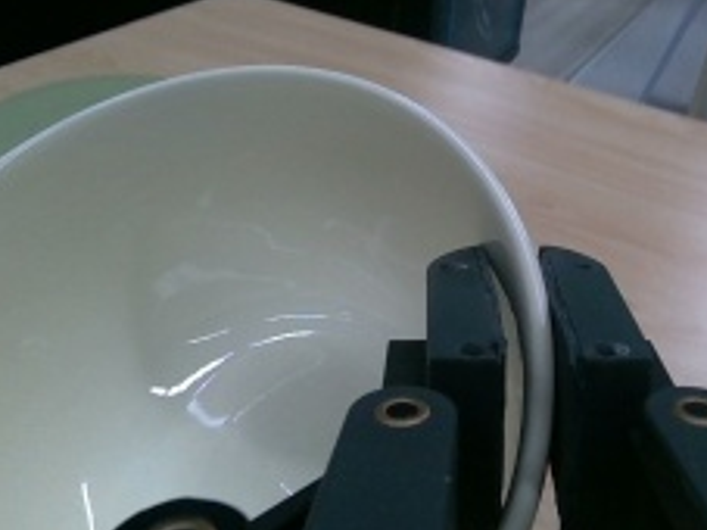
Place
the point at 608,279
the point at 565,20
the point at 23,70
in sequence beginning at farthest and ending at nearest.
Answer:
the point at 565,20 > the point at 23,70 > the point at 608,279

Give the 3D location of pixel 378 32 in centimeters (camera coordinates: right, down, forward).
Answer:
(2.4, -20.7, 60.6)

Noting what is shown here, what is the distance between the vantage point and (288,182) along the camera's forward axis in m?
0.170

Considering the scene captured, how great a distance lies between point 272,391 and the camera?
0.586 feet

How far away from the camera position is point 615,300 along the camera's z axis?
8.3cm

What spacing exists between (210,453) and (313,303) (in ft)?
0.147

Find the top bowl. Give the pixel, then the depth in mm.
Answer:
(157, 360), 180 mm

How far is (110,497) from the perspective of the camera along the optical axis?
167 mm

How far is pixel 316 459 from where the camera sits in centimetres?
17.2

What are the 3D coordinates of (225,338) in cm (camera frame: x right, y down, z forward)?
(-3.2, 1.9, 18.2)

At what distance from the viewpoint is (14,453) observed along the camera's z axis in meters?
0.157

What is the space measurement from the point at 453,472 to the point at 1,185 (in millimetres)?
134

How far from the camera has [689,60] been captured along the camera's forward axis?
1.960 meters

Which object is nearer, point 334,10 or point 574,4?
point 334,10

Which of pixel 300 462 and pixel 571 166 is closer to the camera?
pixel 300 462

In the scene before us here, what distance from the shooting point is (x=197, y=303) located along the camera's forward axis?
181mm

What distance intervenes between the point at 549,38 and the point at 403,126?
8.124 ft

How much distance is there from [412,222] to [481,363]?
77 mm
